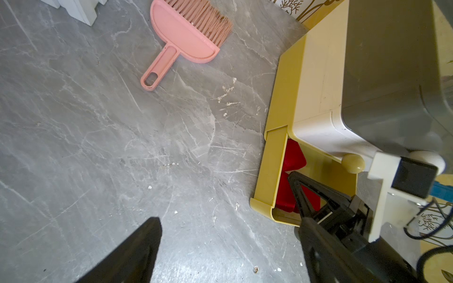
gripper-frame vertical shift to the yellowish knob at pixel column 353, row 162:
Down 5.0 cm
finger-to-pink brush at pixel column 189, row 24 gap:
29.2 cm
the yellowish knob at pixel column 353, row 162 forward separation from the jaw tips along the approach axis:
13.1 cm
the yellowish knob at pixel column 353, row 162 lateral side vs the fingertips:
Right
